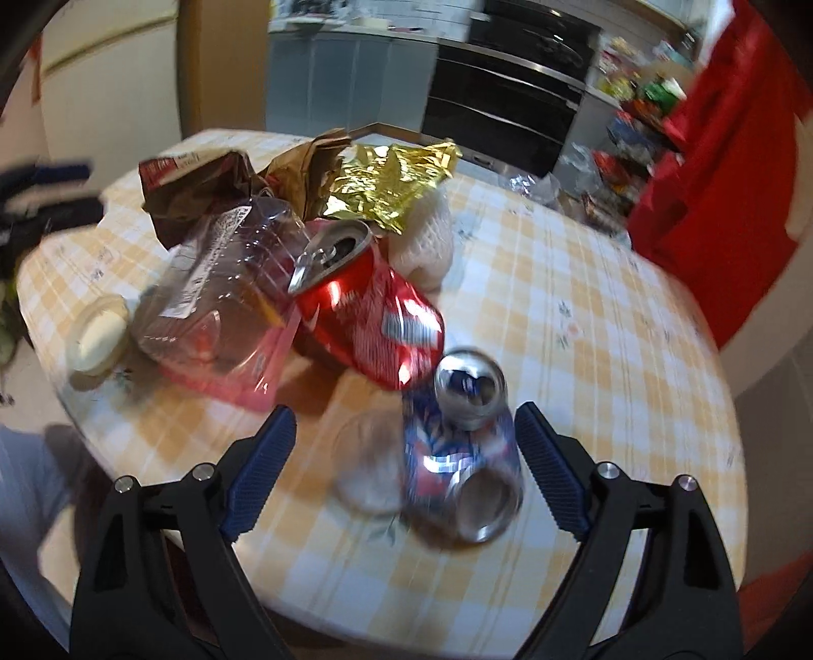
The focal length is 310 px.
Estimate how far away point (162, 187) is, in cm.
13.5
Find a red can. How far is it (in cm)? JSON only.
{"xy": [371, 319], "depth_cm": 15.3}
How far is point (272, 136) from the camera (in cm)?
51.0
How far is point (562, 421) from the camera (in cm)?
22.7
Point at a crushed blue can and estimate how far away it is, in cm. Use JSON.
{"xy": [464, 473], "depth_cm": 16.6}
